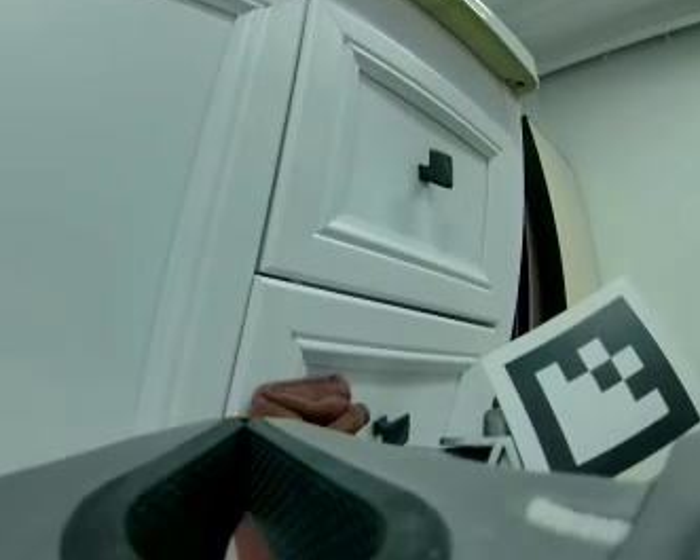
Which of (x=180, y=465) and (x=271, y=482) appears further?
(x=271, y=482)

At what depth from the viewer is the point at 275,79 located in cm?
18.4

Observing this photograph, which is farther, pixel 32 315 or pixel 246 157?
pixel 246 157

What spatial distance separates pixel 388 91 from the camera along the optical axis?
253 mm

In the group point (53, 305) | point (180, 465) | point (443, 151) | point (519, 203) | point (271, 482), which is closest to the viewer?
point (180, 465)

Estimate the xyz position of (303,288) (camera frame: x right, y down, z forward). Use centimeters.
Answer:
(-2.9, 0.5, 20.0)

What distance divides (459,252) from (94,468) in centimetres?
31.9

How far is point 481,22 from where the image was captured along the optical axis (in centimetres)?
31.5

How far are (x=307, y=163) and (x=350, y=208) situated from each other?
4.6 centimetres

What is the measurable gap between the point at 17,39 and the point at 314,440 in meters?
0.245

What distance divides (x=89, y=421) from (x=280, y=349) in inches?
4.67

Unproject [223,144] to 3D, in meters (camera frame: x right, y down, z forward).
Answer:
(-0.070, -0.080, 0.165)

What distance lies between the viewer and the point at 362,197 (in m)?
0.236

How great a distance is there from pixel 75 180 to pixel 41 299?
0.066 meters

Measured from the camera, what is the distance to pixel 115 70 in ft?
0.403

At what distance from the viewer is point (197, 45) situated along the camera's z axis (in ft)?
0.503

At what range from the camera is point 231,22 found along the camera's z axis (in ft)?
0.547

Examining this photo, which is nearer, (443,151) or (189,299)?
(189,299)

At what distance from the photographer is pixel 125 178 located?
0.437 feet

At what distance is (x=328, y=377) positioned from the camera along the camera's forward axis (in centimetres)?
21.4

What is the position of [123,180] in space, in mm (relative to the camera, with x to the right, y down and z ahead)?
(-116, -53, 133)

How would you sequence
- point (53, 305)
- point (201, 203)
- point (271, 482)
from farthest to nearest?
point (201, 203) → point (53, 305) → point (271, 482)

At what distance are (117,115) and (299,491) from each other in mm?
192
